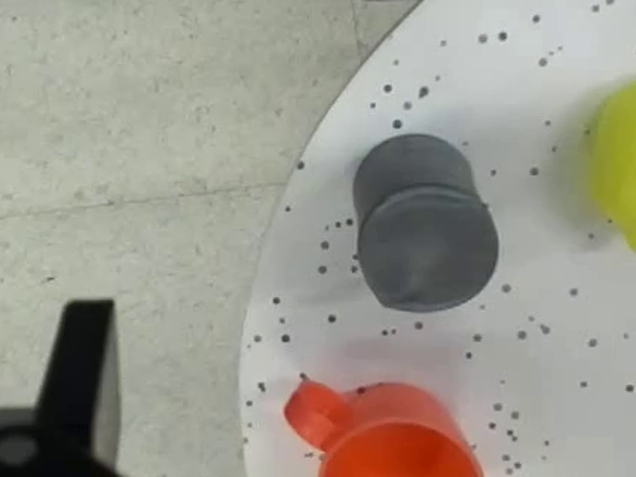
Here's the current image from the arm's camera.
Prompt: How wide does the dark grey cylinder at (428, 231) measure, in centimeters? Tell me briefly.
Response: 4.0 centimetres

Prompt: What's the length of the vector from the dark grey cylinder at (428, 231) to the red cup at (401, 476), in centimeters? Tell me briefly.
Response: Best guess: 11.1 centimetres.

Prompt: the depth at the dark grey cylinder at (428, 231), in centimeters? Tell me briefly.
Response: Approximately 33.1 centimetres.

